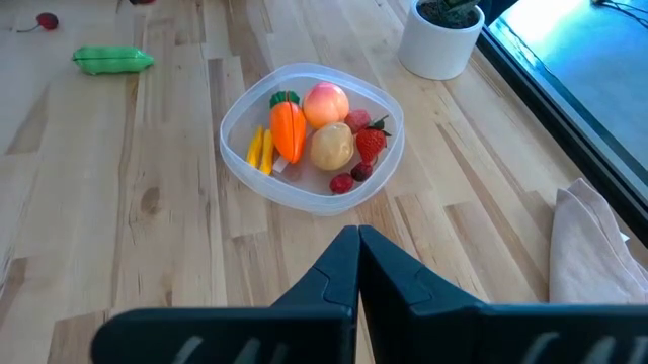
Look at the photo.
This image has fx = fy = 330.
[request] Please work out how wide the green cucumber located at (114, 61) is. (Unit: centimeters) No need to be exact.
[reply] about 3 cm
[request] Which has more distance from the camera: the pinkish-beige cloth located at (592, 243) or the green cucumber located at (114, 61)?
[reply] the green cucumber
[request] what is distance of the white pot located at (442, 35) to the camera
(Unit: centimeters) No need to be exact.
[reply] about 44 cm
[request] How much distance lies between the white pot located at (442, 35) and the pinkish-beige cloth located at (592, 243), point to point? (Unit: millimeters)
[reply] about 304 mm
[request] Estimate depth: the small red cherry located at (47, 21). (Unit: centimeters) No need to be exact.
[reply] about 47 cm
